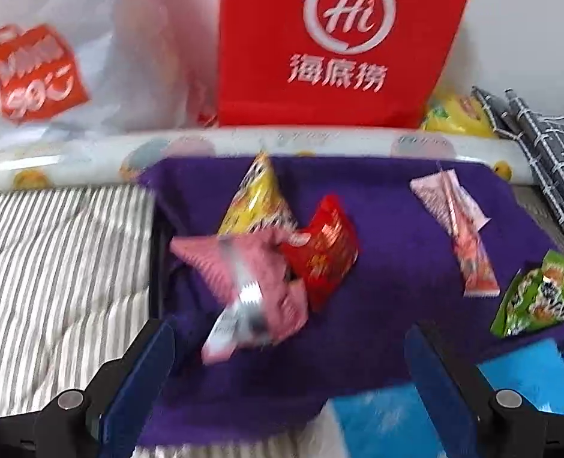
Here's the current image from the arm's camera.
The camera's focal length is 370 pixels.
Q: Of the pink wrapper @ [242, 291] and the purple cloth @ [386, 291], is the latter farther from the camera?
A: yep
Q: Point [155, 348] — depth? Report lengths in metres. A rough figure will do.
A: 0.09
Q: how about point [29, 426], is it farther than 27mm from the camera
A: yep
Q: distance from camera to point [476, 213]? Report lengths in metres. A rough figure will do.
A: 0.31
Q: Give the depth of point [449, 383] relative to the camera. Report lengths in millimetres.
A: 77
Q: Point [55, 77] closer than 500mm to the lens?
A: yep
